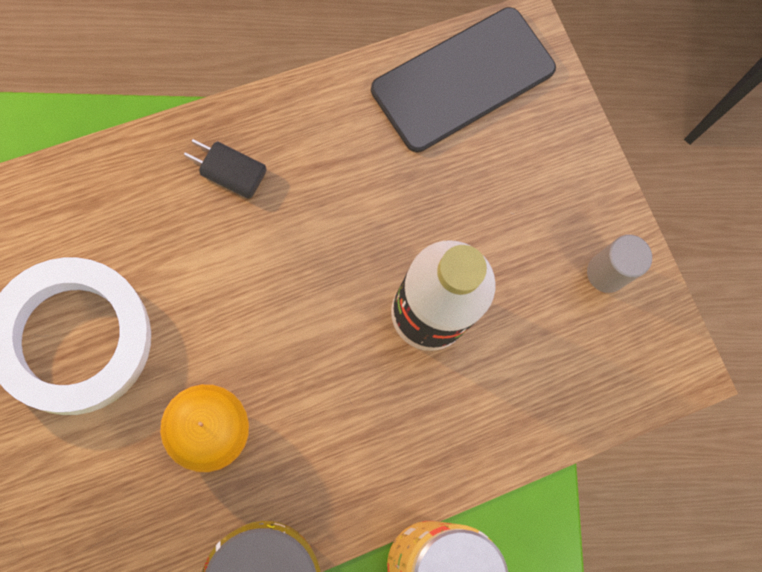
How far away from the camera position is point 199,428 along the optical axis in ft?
2.020

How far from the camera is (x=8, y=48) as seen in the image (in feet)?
4.669

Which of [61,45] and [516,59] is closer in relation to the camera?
[516,59]

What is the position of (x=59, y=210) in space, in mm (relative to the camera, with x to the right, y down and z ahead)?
(-250, -59, 699)

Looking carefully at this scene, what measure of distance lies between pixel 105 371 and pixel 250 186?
177 millimetres

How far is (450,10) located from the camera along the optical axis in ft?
4.979

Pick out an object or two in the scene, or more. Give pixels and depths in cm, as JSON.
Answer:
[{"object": "cylinder", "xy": [619, 264], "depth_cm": 67.6}, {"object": "charger", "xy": [230, 168], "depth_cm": 70.3}]

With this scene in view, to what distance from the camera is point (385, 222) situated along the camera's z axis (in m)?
0.723

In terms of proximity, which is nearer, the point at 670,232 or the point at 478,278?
the point at 478,278

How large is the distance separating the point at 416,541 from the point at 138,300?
0.268 metres

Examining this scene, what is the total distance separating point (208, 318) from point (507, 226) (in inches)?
9.84

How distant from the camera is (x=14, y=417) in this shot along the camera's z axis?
2.165 ft

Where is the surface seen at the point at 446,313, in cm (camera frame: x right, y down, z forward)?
(4.4, 1.9, 59.8)

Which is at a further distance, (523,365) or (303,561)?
(523,365)

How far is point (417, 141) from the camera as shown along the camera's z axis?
0.733 metres

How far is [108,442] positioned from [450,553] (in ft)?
0.901

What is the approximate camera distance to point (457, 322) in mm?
604

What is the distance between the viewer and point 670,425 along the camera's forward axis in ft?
4.560
